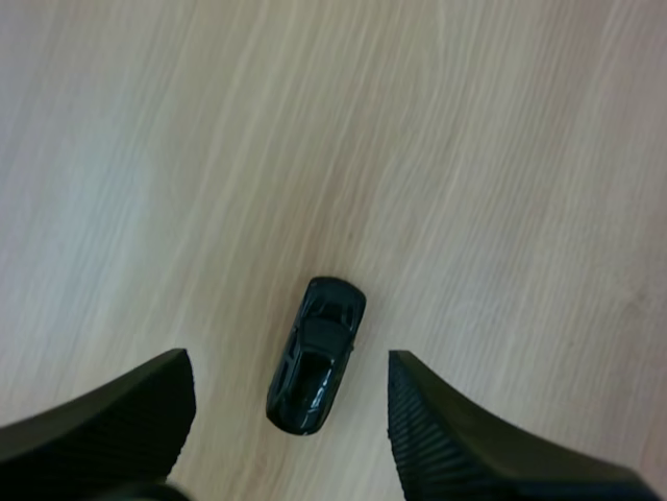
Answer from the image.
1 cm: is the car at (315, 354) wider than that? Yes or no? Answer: yes
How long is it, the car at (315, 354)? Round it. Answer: about 7 cm
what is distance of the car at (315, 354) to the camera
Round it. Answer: about 17 cm
